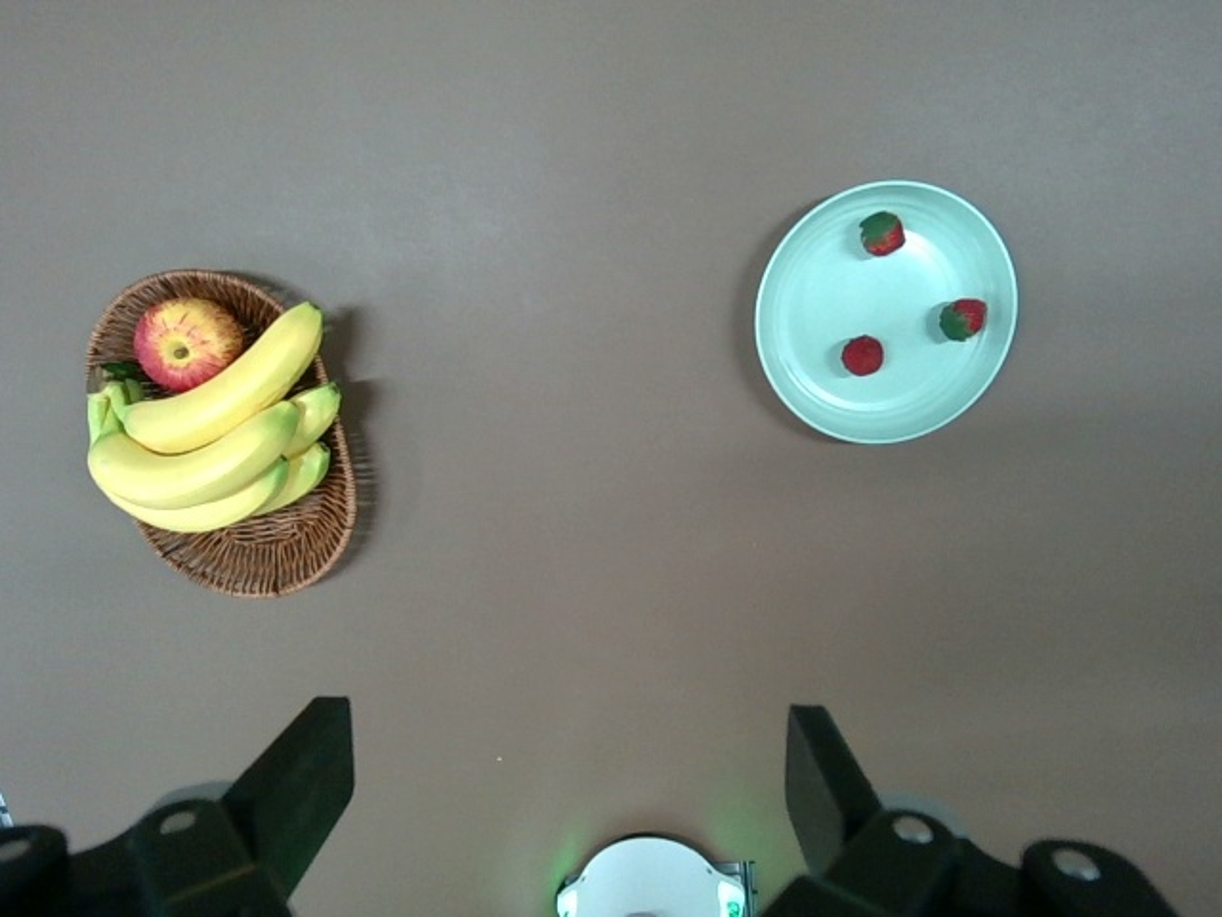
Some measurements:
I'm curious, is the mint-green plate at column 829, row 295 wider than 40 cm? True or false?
false
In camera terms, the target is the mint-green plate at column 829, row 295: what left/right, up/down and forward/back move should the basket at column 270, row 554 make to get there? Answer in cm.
right 47.6 cm, then up 21.4 cm, then back 7.0 cm
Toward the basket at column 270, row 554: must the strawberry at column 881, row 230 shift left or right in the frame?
left
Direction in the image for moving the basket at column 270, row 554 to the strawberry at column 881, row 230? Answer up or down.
up
